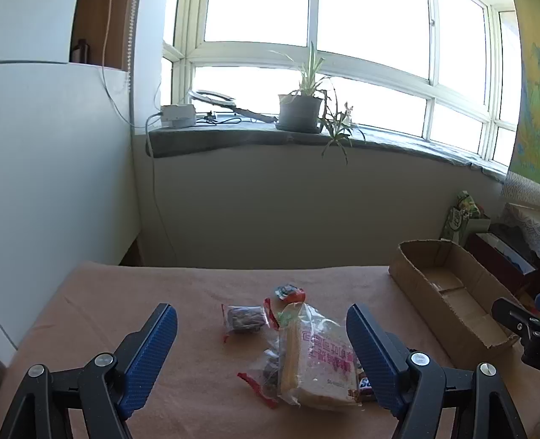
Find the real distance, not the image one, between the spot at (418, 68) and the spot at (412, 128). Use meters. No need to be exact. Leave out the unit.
0.45
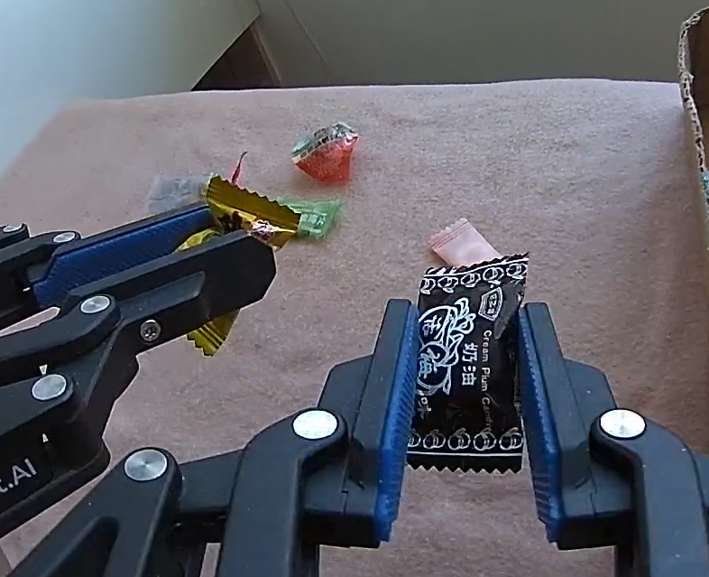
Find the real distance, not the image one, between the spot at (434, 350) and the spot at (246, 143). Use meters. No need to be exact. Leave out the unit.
0.28
